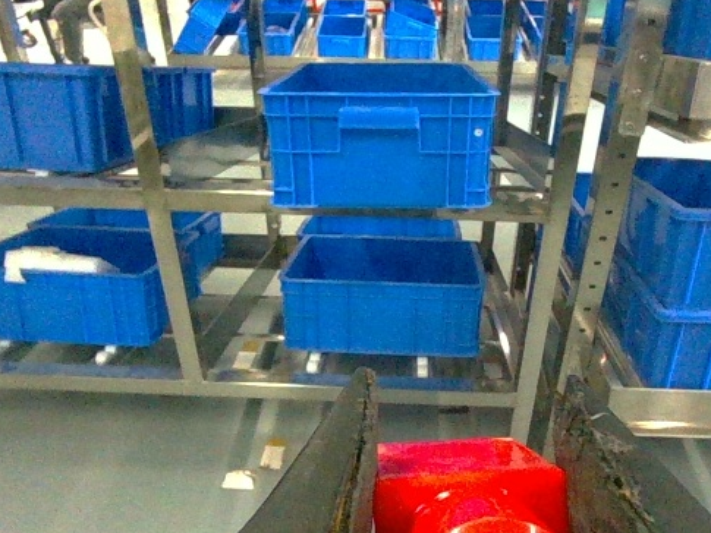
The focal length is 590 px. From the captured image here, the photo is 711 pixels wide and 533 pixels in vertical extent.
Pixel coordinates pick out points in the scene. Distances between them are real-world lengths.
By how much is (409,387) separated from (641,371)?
0.436 m

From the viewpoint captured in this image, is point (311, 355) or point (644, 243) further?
point (311, 355)

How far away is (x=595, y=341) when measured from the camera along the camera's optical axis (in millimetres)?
1101

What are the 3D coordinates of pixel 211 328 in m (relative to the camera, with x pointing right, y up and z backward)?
(-0.307, -0.134, -1.295)

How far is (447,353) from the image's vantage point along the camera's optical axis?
1.239 meters

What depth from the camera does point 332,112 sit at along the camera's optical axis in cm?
77.9

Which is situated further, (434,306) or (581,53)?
(434,306)

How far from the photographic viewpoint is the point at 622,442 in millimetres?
78

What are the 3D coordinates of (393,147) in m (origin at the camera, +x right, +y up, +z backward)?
(0.052, 0.161, -0.796)

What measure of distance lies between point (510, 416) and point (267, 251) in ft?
2.854

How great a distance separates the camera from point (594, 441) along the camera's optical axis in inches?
3.20

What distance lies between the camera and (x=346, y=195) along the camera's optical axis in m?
0.833

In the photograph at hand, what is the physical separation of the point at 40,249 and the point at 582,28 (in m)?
1.107

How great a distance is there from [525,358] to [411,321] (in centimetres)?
25.2

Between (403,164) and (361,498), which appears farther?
(403,164)

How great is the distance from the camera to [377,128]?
0.772 meters

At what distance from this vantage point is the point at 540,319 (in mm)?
1023
